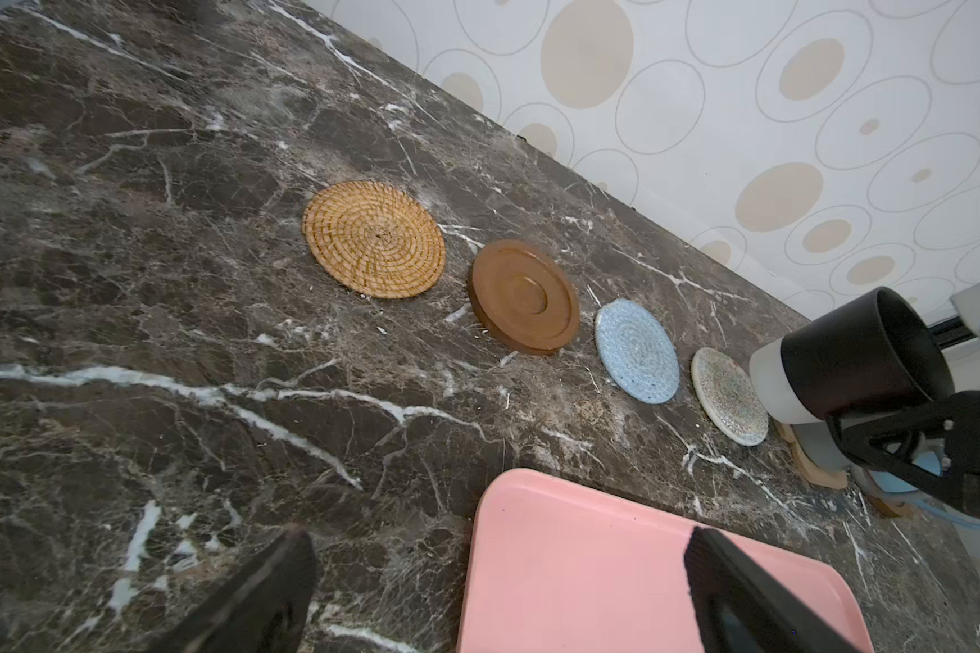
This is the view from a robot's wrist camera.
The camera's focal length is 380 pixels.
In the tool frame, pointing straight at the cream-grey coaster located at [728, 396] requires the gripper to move down.
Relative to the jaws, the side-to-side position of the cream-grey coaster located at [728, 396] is 9.8 in to the right.
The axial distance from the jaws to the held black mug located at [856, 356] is 6.8 in.
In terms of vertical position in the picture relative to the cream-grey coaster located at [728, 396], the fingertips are further down.
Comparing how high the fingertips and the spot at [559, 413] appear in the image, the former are lower.
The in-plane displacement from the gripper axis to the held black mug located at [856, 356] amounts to 10.2 in to the right and 1.8 in down.
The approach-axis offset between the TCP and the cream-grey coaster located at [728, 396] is 10.8 in.
